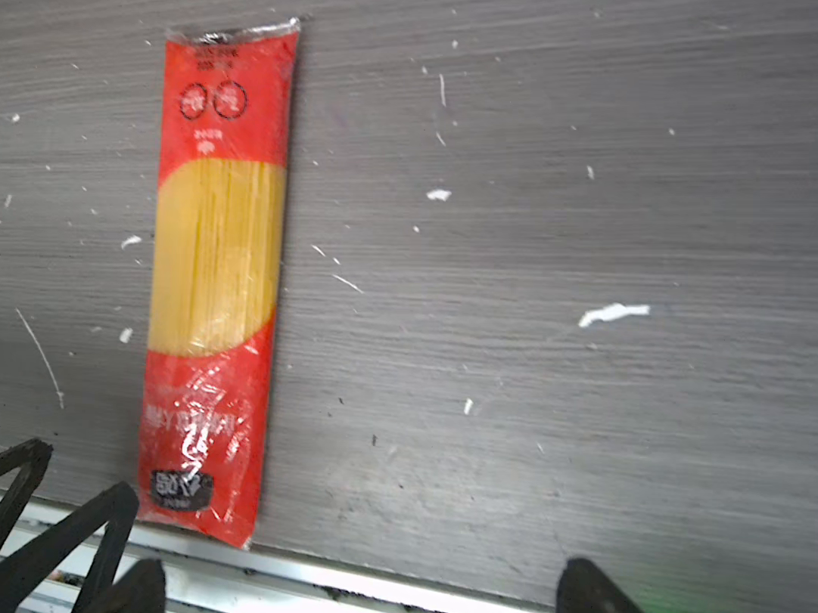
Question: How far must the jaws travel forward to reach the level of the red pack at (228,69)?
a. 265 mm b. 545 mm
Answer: a

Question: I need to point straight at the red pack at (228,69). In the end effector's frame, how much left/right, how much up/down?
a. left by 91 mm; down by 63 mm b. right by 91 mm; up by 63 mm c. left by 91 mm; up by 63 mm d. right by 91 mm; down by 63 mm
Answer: c

